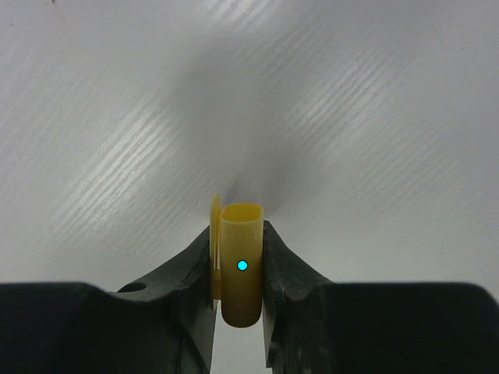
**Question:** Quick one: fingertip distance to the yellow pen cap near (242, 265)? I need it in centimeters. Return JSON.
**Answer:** {"result_cm": 4.4}

